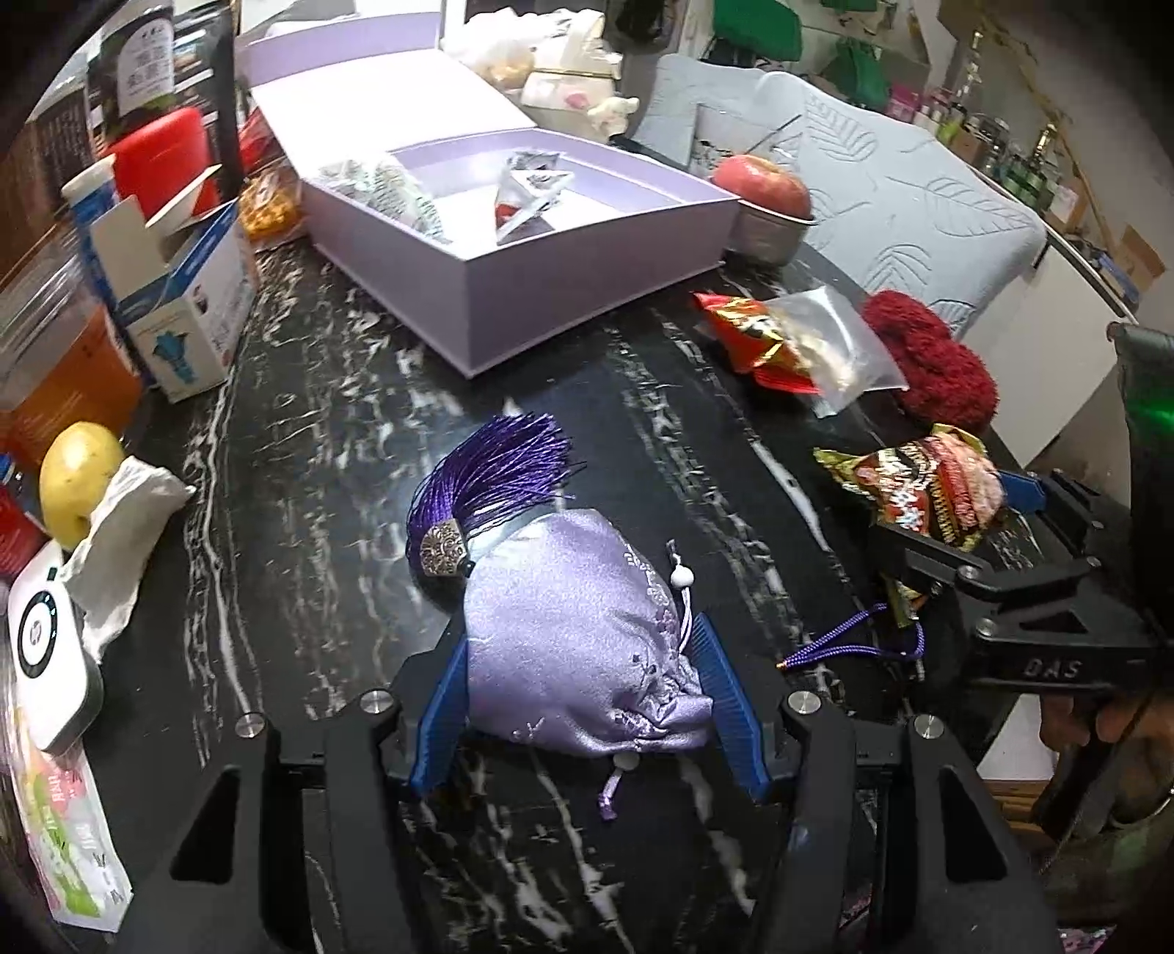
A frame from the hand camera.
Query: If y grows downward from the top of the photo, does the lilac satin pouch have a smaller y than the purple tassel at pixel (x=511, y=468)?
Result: no
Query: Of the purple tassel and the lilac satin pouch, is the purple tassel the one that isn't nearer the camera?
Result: yes
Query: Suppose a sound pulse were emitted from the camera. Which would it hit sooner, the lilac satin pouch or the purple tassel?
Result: the lilac satin pouch
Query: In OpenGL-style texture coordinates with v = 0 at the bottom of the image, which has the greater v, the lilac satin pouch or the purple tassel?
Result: the purple tassel
